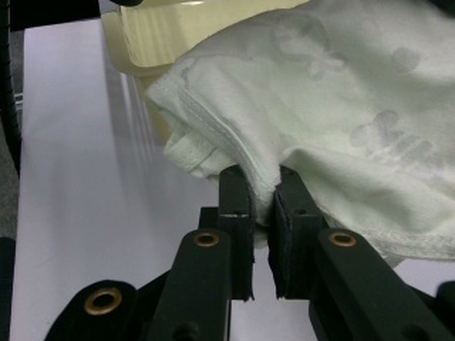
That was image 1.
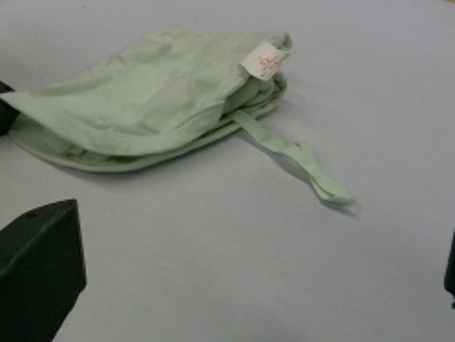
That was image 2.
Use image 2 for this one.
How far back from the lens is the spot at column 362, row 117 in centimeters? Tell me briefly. 23.4 cm or so.
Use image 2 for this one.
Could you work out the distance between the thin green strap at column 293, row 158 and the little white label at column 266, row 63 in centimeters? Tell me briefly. approx 5.8 cm
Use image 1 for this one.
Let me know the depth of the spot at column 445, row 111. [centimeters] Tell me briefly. The spot at column 445, row 111 sits about 9.0 cm away.
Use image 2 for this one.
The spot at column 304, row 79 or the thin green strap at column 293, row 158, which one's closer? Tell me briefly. That's the thin green strap at column 293, row 158.
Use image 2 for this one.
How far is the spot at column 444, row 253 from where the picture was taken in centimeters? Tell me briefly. Close to 16.7 cm.
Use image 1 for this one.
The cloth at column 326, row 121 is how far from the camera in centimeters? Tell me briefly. Around 9.8 cm.
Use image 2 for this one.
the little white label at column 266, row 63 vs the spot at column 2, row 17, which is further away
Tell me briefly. That would be the spot at column 2, row 17.
